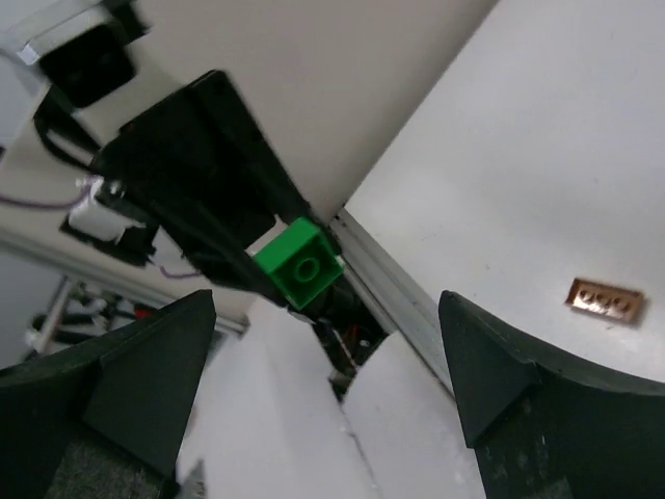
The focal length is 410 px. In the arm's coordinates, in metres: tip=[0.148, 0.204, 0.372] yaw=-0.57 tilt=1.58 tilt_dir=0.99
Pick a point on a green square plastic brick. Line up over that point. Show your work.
Green square plastic brick: at (298, 260)
Where the gripper would land: (618, 467)
Offset right in the picture ≈ -0.030 m
Offset up in the picture ≈ 0.040 m
Picture right, in the arm's axes = (cos(yaw), sin(yaw)) = (cos(-0.57), sin(-0.57)) = (0.842, -0.540)
Picture up, in the arm's axes = (-sin(yaw), cos(yaw)) = (0.540, 0.842)
Move = offset right · picture right + offset up · picture up = -0.030 · (0.842, -0.540) + 0.040 · (0.540, 0.842) = (-0.004, 0.050) m
Goal = tip + move = (0.148, 0.204) + (-0.004, 0.050) = (0.144, 0.254) m
Distance to move = √((-0.004)² + 0.050²) = 0.050 m
Already lined up (within 0.02 m)? 0.050 ≥ 0.02, so no
